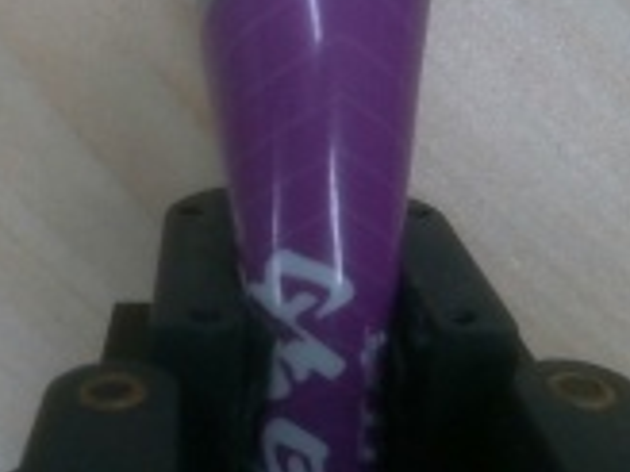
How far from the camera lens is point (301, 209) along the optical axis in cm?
7.6

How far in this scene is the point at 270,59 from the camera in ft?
0.245

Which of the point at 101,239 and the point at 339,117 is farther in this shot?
the point at 101,239

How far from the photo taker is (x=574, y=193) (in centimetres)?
11.9

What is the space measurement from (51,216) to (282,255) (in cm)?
4.6

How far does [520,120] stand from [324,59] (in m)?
0.049

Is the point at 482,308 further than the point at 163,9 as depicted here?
No

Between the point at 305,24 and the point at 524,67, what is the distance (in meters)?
0.050

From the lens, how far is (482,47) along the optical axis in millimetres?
112

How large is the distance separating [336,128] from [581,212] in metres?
0.057

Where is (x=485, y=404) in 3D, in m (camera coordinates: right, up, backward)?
(0.015, -0.015, -0.076)

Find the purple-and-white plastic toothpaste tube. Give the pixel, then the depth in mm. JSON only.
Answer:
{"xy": [309, 28], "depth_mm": 73}

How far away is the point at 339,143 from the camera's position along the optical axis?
0.247ft

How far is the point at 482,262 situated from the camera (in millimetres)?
119

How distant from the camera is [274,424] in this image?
7.9 centimetres

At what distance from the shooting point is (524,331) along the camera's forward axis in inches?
4.83

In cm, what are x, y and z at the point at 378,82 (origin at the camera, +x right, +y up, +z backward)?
(0.5, 1.4, -7.6)
